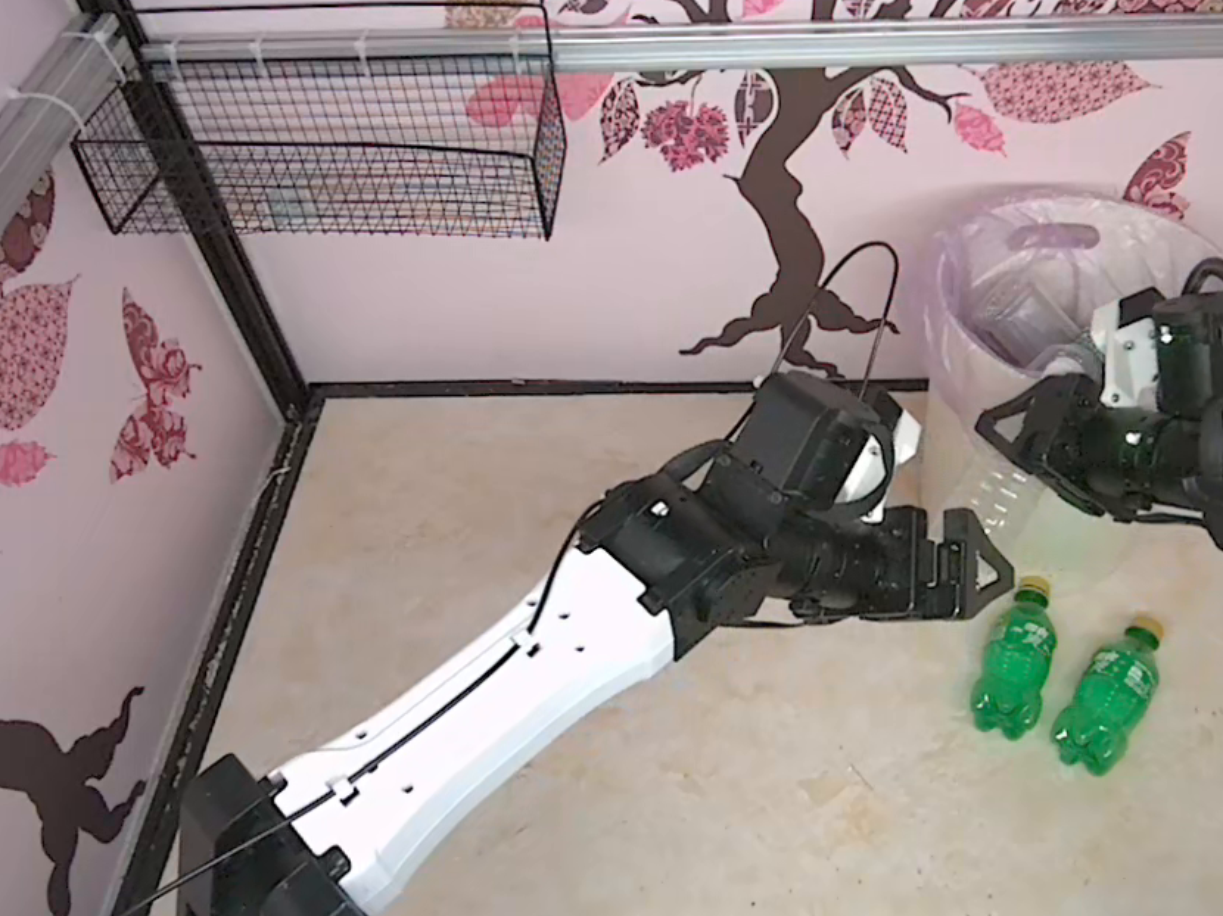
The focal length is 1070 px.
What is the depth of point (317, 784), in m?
0.441
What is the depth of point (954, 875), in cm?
87.8
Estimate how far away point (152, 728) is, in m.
0.980
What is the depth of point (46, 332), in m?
0.852
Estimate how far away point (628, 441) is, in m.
1.188
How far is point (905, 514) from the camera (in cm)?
63.7
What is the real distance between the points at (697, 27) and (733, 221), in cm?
21.4
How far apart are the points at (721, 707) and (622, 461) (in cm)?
31.7
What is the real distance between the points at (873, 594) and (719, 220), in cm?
60.4
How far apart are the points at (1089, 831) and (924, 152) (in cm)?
65.5
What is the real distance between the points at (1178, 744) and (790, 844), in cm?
35.9
